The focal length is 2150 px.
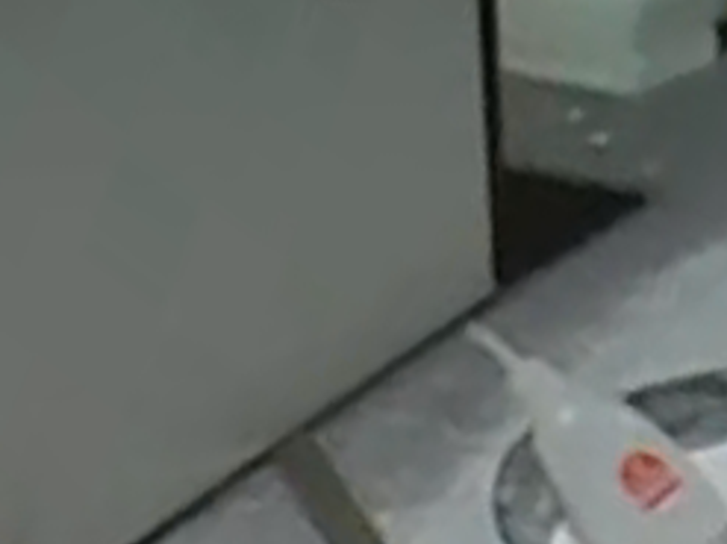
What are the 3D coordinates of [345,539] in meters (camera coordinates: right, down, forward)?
(-0.006, 0.095, 0.770)

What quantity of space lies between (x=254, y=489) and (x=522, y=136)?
1.320 feet

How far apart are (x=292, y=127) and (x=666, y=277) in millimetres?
188

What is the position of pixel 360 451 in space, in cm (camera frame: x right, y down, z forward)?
(-0.1, 7.1, 85.1)

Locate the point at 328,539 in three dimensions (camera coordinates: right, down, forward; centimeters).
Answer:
(-1.2, 9.6, 77.3)

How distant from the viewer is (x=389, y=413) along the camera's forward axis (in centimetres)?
88.1

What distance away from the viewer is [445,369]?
903 mm

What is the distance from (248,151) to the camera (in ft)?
3.06

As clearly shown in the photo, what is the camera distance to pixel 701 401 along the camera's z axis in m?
0.75

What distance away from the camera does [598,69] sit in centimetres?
131.1

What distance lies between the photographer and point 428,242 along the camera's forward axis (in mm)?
932

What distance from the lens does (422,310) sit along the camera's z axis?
3.114 feet

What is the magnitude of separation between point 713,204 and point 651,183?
0.05m

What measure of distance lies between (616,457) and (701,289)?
0.981 ft

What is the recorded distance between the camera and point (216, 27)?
0.91 metres

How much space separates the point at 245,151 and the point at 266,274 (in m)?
0.06

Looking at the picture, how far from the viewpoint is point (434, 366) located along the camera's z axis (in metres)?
0.91
